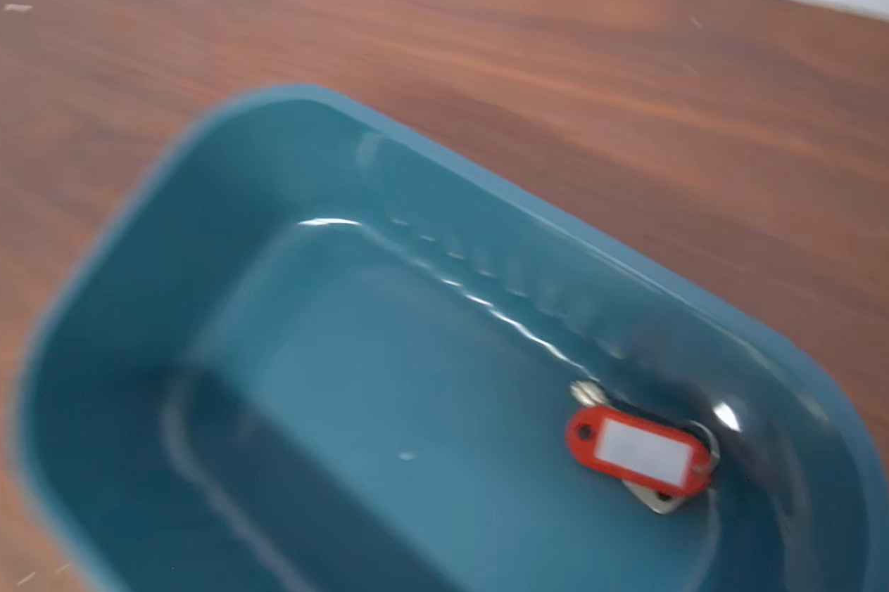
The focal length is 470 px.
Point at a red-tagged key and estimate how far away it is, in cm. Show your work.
Location: (626, 446)
Edges: (630, 481), (649, 421)
Size in pixels = sqrt((649 - 630)^2 + (481 - 421)^2) = 63 px
True size ≈ 2.1 cm
Depth = focal length * true size / size in pixels = 470 * 2.1 / 63 = 15.7 cm
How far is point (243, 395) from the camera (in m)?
0.217
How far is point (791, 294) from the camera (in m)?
0.190
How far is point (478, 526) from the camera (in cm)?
18.4
